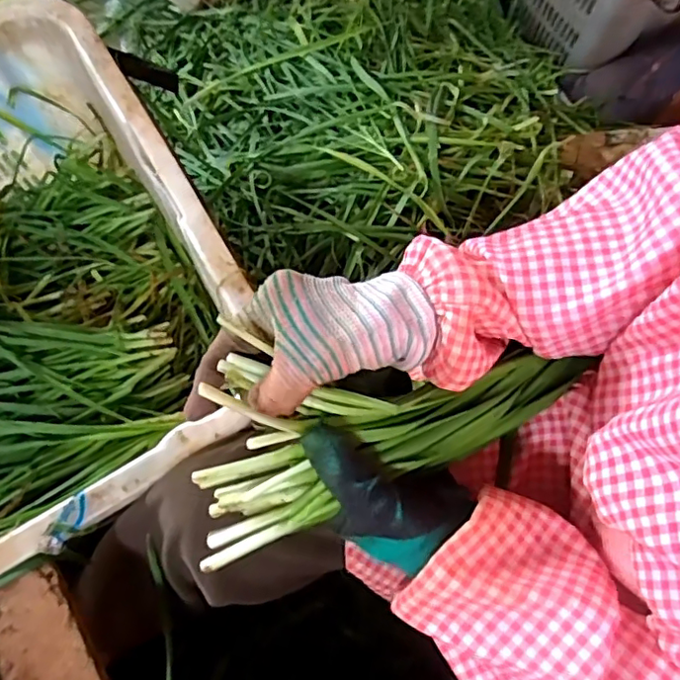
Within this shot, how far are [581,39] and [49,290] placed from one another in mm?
789

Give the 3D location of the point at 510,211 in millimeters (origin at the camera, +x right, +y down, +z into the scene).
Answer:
(185, -140, 632)

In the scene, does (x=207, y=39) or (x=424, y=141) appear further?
(x=207, y=39)

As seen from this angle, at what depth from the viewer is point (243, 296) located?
0.47 m

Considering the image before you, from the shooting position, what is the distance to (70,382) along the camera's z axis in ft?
1.86

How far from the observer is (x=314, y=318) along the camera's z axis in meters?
0.32

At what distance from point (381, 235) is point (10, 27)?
1.339 ft

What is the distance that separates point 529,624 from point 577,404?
6.10 inches

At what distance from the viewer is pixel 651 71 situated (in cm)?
78.6

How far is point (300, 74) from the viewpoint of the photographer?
0.75m

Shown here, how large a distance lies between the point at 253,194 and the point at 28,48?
0.27 meters

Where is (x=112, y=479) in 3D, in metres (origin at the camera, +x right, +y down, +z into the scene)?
(-0.168, 0.103, 0.429)

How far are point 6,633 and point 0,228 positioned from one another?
1.508 ft

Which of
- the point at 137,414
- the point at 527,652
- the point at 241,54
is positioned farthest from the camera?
the point at 241,54

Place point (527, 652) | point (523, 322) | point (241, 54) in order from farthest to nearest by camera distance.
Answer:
point (241, 54)
point (523, 322)
point (527, 652)

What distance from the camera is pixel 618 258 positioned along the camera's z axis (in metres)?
0.34

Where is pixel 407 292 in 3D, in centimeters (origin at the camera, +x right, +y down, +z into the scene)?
(3.9, -2.8, 33.8)

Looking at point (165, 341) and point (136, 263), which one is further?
point (136, 263)

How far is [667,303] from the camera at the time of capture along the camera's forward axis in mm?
290

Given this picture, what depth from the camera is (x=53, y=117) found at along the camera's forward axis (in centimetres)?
64.8

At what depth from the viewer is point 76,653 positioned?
394 millimetres

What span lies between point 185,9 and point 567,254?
2.866 feet

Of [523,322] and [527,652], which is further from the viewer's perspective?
[523,322]
